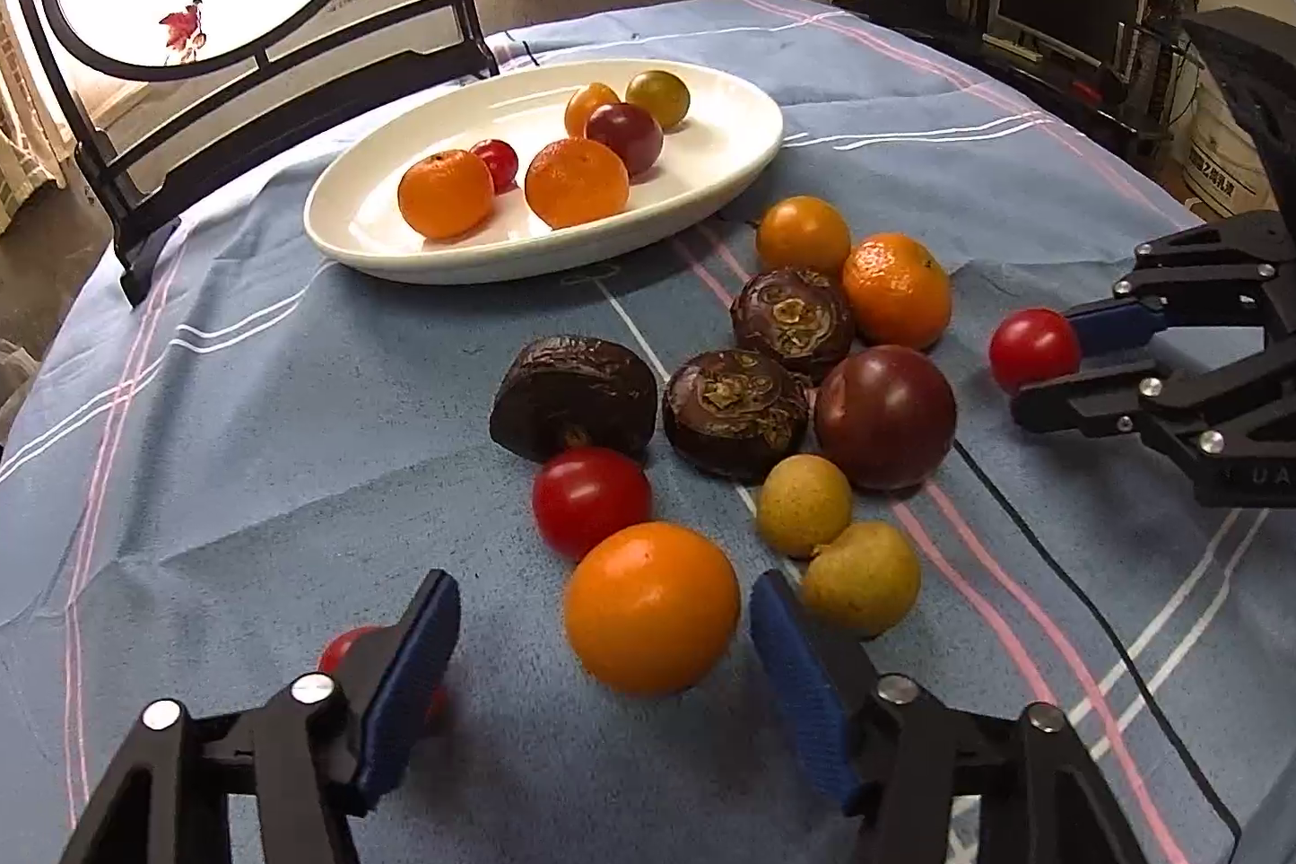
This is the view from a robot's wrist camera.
To pick up the orange fruit seen at <653, 599>, how wide is it across in centimeters?
Answer:
3.6cm
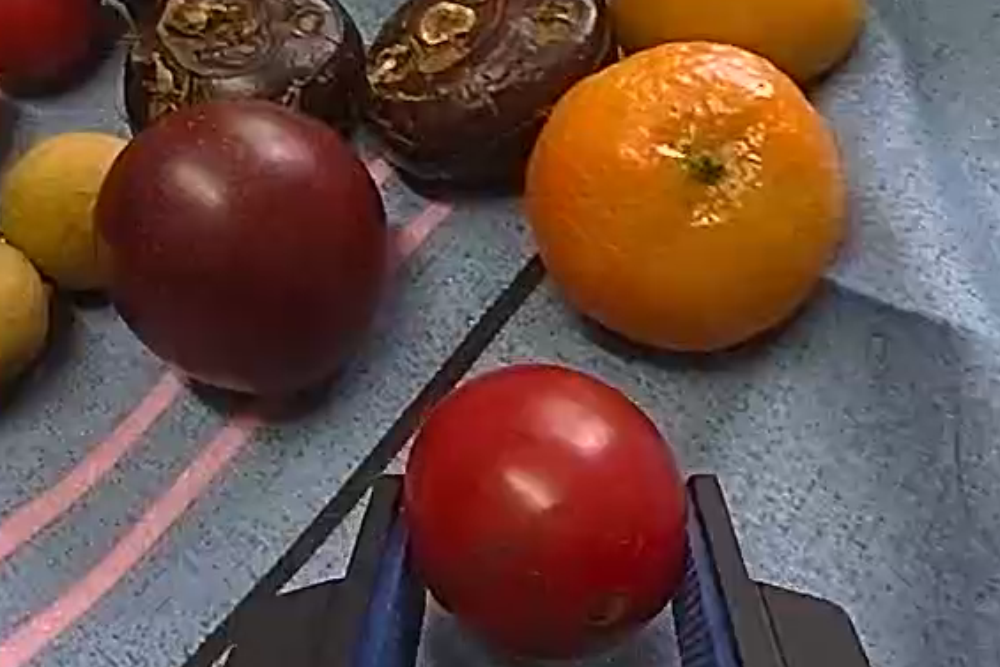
To pick up the red tomato seen at <538, 485>, how wide is it across in centimeters?
Answer:
2.8cm
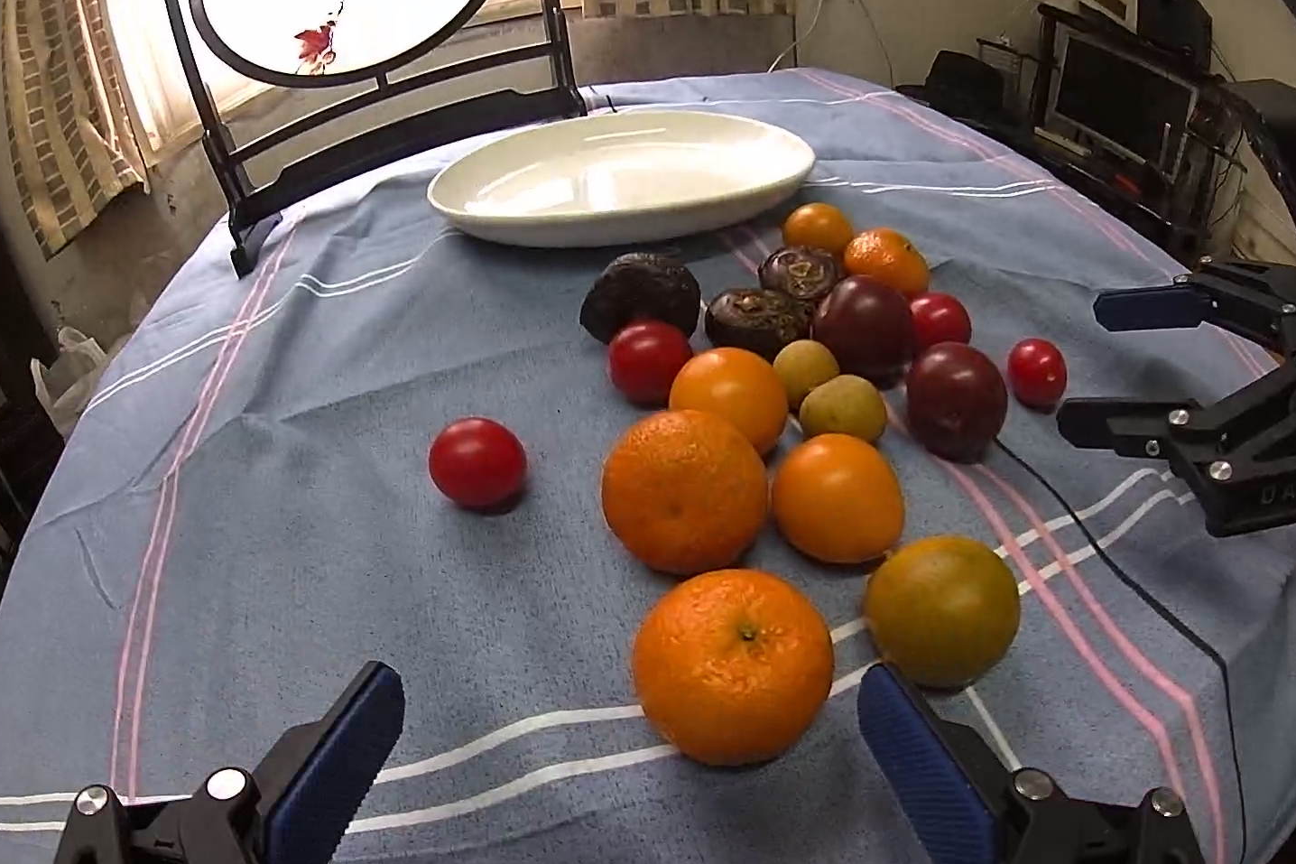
To pick up the red cherry tomato seen at <479, 459>, how wide is it across in centimeters?
Answer:
3.1cm
